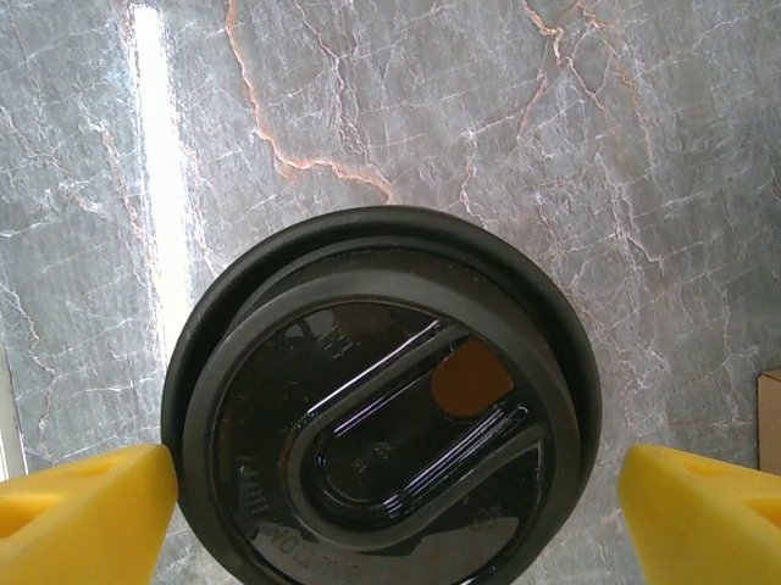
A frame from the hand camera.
(1) Estimate how far the lidded cup at (385,367) sits to the left or right of the gripper tips. Use centimeters. Digits only. Use signs: + is left.
Solution: +0.2
(2) Which way and how far, horizontally and vertically, to line the fingers up with the coffee cup at (388,429)? Use centimeters. Digits only. Positive means left and down.
Solution: +0.2, -1.1
(3) Up or down in the image to point at the lidded cup at (385,367)?
Solution: up
